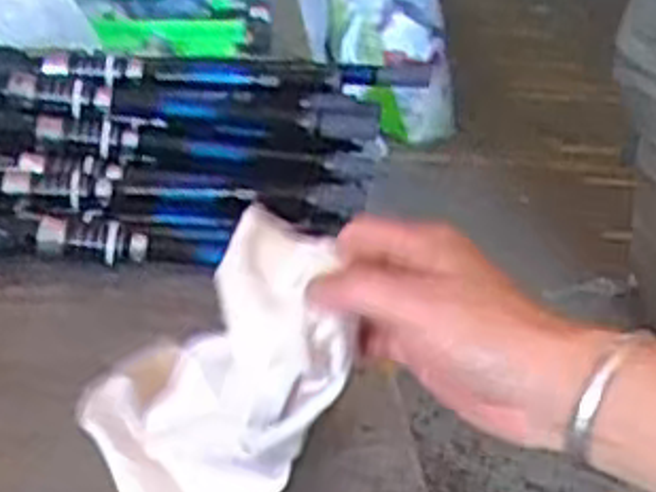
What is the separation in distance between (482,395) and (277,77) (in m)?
0.478

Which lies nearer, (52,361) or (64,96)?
(52,361)

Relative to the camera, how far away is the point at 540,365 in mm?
476

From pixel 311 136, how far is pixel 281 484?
1.155 feet

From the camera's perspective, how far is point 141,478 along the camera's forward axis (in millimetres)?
631

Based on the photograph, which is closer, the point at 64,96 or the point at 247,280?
the point at 247,280

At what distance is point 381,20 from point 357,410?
6.667 ft

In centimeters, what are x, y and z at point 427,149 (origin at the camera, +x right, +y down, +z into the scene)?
(23.0, -22.2, 278.0)

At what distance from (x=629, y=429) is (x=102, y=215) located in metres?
0.486

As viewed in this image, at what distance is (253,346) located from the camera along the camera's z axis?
1.736ft

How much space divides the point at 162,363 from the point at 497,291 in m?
0.280

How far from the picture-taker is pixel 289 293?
512 mm

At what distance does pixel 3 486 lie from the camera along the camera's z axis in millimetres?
626

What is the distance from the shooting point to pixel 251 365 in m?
0.535

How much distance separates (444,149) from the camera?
279.0 centimetres

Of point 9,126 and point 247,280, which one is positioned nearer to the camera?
point 247,280

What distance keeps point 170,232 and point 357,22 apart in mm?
1885

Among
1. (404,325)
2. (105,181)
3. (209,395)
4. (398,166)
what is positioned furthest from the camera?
(398,166)

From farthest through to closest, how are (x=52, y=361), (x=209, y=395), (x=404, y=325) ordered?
(x=52, y=361)
(x=209, y=395)
(x=404, y=325)

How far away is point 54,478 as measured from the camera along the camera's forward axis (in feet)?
2.102

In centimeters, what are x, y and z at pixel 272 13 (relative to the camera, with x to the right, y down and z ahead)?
(-5.7, -23.9, 124.4)

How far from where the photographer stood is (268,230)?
1.696 ft

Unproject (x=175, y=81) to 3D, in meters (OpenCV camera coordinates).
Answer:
(-0.116, -0.124, 0.910)
